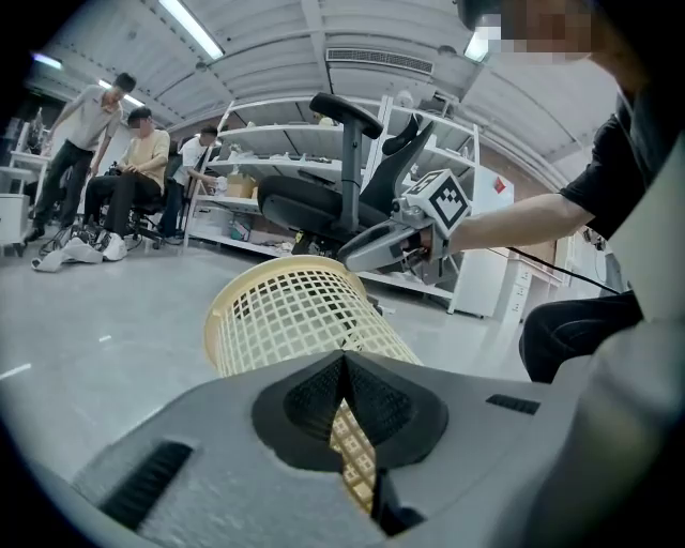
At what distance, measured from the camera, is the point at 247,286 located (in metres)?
0.160

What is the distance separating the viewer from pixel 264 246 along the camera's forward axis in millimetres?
1486

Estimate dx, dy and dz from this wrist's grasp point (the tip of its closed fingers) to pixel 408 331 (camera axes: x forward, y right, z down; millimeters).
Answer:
(633, 324, 253)

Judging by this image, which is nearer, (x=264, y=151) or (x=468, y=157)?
(x=468, y=157)

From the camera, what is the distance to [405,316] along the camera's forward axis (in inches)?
38.55

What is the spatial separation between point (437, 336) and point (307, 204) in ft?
2.801

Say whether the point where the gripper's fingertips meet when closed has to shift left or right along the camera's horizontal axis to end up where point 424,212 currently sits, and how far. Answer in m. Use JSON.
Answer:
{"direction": "right", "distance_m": 0.103}

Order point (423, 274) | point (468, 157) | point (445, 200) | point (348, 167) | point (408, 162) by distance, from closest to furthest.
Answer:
1. point (445, 200)
2. point (423, 274)
3. point (348, 167)
4. point (408, 162)
5. point (468, 157)

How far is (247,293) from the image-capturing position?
15.3 centimetres

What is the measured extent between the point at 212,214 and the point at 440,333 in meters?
2.274

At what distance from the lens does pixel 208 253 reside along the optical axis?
142.4 cm

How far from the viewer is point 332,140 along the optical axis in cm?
144.3

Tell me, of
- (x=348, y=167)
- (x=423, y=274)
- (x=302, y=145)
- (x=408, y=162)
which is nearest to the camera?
(x=423, y=274)

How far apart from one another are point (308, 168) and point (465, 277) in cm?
177.3

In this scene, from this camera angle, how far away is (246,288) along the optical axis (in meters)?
0.159

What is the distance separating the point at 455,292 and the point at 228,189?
2476 mm

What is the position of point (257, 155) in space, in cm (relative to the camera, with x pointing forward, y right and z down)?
(192.1, -122.8, -167.3)

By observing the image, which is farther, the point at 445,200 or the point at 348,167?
the point at 348,167

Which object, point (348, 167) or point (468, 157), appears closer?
point (348, 167)

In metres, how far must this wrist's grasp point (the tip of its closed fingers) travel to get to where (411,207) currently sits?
0.207

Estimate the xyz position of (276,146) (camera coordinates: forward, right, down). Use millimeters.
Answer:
(1655, -810, -1552)

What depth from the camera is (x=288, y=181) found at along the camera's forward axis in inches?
16.46

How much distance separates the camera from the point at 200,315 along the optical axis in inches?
16.52

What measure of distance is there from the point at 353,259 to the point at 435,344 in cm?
70.2

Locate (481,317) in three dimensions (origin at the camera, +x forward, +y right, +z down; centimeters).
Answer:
(135.7, 146.9, 50.1)

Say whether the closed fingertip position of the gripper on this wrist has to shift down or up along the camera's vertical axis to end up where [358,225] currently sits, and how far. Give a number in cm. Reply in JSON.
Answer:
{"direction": "up", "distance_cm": 18.7}

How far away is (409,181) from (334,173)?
26.59 inches
